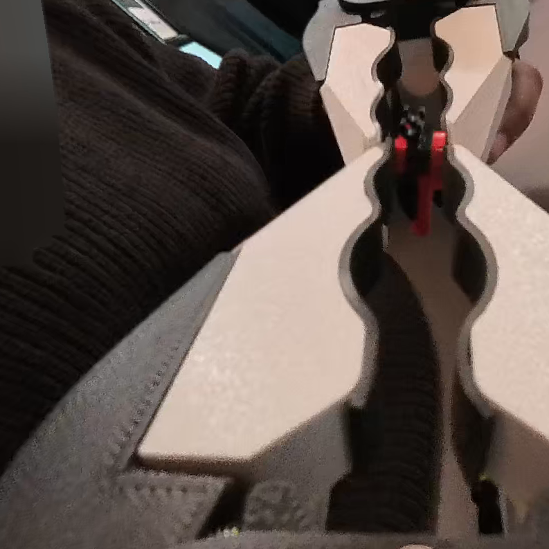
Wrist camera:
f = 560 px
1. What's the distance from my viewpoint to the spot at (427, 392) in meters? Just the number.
0.259
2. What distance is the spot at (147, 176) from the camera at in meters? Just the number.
0.274
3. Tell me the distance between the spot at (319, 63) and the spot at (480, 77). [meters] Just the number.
0.067
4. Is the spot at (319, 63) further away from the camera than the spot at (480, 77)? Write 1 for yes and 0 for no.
1
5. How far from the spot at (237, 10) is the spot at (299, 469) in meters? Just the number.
1.421
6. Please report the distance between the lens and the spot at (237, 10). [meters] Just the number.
1.325
